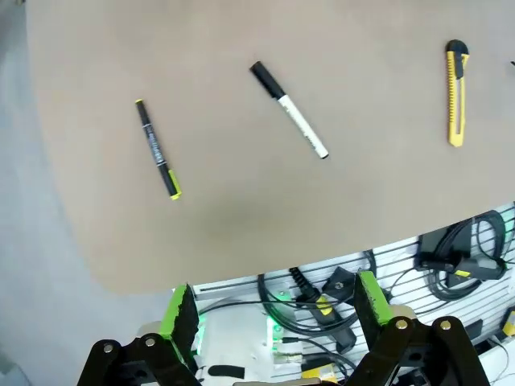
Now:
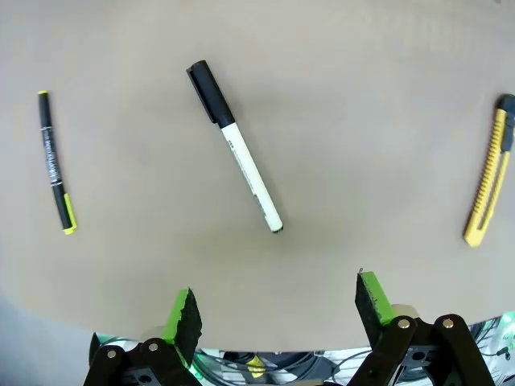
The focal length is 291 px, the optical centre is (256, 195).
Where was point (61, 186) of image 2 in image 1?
[165, 164]
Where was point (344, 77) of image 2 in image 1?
[343, 55]
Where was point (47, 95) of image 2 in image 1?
[142, 102]
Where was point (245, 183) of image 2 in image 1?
[299, 130]
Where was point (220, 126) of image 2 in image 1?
[277, 99]
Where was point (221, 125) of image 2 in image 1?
[278, 98]
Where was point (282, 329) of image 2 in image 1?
[344, 233]
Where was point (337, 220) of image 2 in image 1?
[361, 143]
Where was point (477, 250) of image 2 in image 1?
[461, 149]
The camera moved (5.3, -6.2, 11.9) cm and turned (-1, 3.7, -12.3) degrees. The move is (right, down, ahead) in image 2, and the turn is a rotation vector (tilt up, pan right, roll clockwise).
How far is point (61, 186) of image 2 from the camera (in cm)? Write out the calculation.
Match in image 1: (165, 164)
Lens distortion: too large to triangulate
Depth by eye ≈ 22.2 cm
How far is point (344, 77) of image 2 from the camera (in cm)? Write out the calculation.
Match in image 1: (343, 55)
Lens distortion: too large to triangulate
Depth by eye ≈ 19.2 cm
